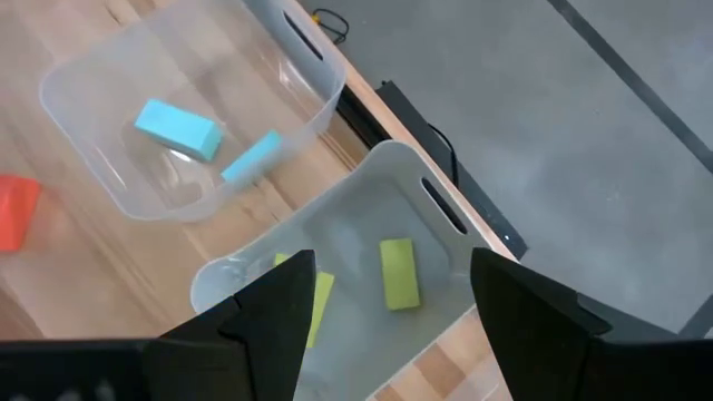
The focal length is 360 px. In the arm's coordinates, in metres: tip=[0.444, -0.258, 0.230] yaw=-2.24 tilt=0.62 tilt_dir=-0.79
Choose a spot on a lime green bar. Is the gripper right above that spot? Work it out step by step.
Lime green bar: at (325, 279)
Going straight down, the gripper lands at: (352, 284)
Error right in the picture ~ -0.024 m
Error up in the picture ~ 0.004 m
Picture right, in the arm's axes = (cos(yaw), sin(yaw)) = (cos(-2.24), sin(-2.24)) = (-0.620, -0.784)
Picture up, in the arm's axes = (-sin(yaw), cos(yaw)) = (0.784, -0.620)
Move = error right * picture right + error up * picture up = -0.024 * (-0.620, -0.784) + 0.004 * (0.784, -0.620) = (0.018, 0.016) m
New position = tip + move = (0.444, -0.258) + (0.018, 0.016) = (0.462, -0.242) m
Length of the move = sqrt(0.018**2 + 0.016**2) = 0.024 m
Lined up (within 0.02 m)? 0.024 >= 0.02, so no
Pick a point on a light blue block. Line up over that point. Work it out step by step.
Light blue block: at (176, 127)
Going straight down, the gripper lands at: (352, 284)
Error right in the picture ~ -0.157 m
Error up in the picture ~ 0.129 m
Picture right, in the arm's axes = (cos(yaw), sin(yaw)) = (cos(-2.24), sin(-2.24)) = (-0.620, -0.784)
Picture up, in the arm's axes = (-sin(yaw), cos(yaw)) = (0.784, -0.620)
Move = error right * picture right + error up * picture up = -0.157 * (-0.620, -0.784) + 0.129 * (0.784, -0.620) = (0.198, 0.043) m
New position = tip + move = (0.444, -0.258) + (0.198, 0.043) = (0.642, -0.215) m
Length of the move = sqrt(0.198**2 + 0.043**2) = 0.203 m
Lined up already (within 0.02 m)? 0.203 >= 0.02, so no
